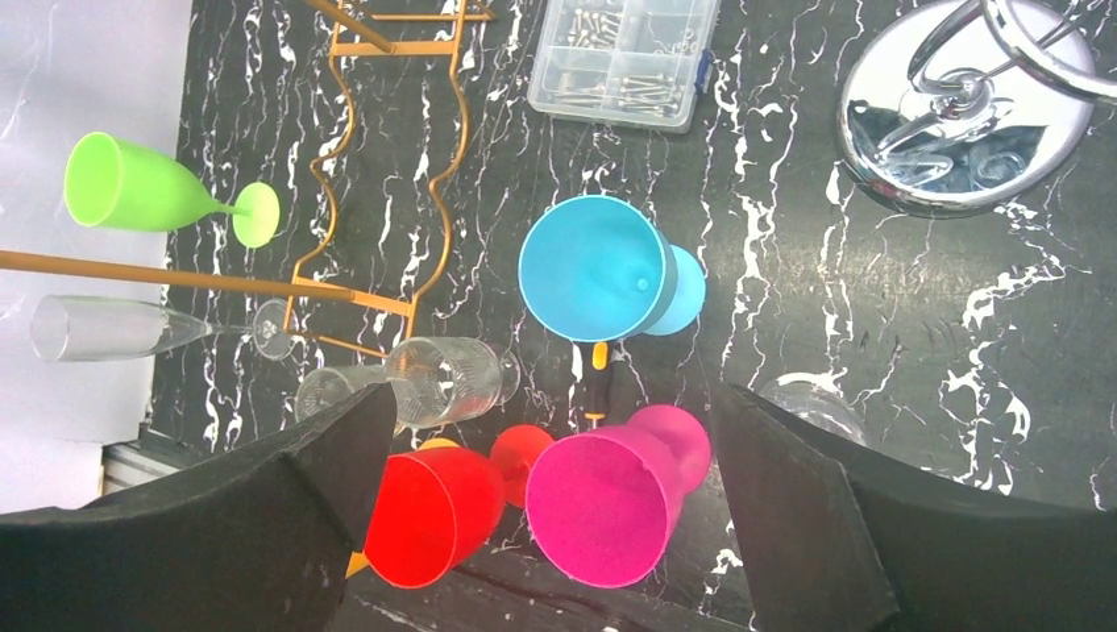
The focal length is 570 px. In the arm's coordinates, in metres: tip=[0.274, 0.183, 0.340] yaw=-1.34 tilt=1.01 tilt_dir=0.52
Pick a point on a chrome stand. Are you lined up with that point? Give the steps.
Chrome stand: pixel (971, 95)
Spot straight below the gripper: (720, 368)
Offset right in the picture ≈ 0.168 m
Offset up in the picture ≈ 0.174 m
Picture right, in the arm's axes = (cos(yaw), sin(yaw)) = (cos(-1.34), sin(-1.34)) = (0.229, -0.973)
Picture up, in the arm's axes = (-sin(yaw), cos(yaw)) = (0.973, 0.229)
Move = offset right × picture right + offset up × picture up = 0.168 × (0.229, -0.973) + 0.174 × (0.973, 0.229) = (0.208, -0.124) m
New position = tip + move = (0.274, 0.183) + (0.208, -0.124) = (0.482, 0.059) m
Length of the move = √(0.208² + (-0.124)²) = 0.242 m
Lined up (within 0.02 m)? 0.242 ≥ 0.02, so no
